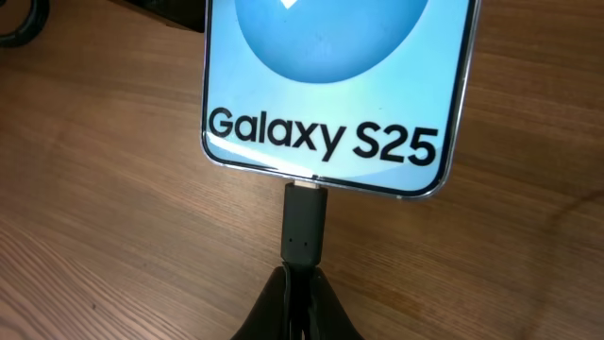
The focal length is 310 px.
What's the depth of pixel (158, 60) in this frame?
It's 47 centimetres away.
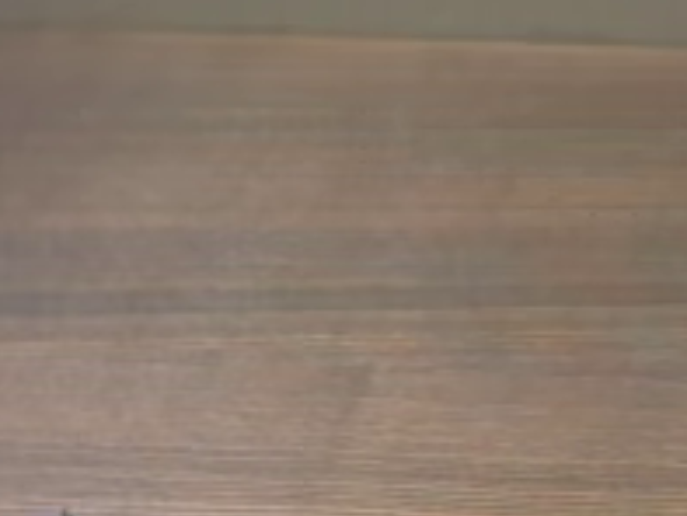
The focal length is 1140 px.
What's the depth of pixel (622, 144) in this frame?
It's 51 centimetres away.
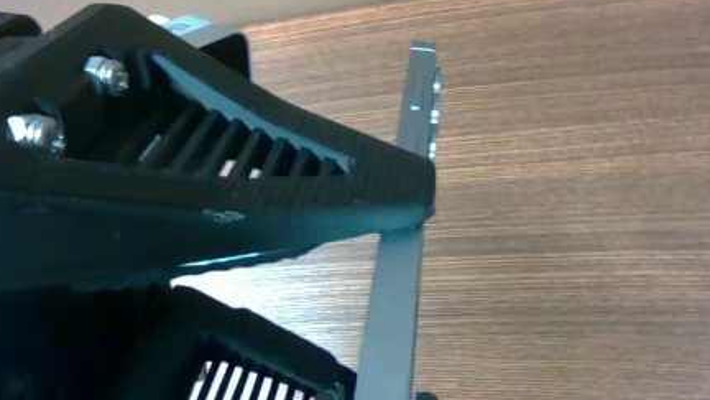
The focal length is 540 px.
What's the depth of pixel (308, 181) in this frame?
It's 9 centimetres away.
